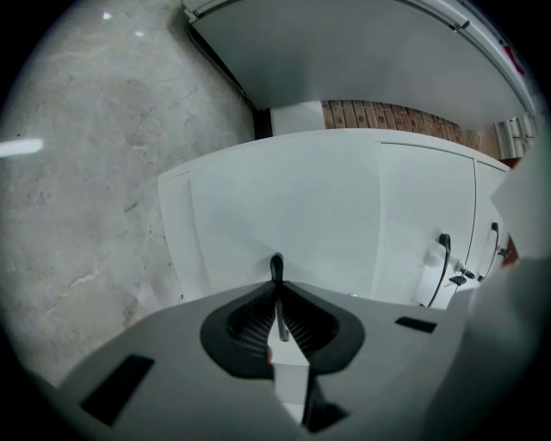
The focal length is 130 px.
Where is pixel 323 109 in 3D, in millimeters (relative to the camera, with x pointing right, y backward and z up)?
(242, -513, 554)

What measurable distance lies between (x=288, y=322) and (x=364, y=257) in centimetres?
8.4

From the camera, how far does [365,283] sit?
0.334 feet

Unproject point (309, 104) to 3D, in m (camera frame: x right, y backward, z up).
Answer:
(0.165, -0.490, 0.554)

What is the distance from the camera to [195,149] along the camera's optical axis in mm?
222

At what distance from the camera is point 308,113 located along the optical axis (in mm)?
501

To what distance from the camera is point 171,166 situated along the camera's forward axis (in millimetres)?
173

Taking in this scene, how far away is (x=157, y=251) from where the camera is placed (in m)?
0.143

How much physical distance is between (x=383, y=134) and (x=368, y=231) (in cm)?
8.7

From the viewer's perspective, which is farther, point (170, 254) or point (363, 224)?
point (170, 254)

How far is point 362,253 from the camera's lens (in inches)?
3.87

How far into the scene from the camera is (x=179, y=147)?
0.184 meters

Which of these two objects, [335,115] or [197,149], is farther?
[335,115]

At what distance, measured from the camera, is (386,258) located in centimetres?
9.7

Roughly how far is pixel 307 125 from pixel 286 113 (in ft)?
0.390

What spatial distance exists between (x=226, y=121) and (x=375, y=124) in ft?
2.232

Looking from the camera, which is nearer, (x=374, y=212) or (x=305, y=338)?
(x=305, y=338)
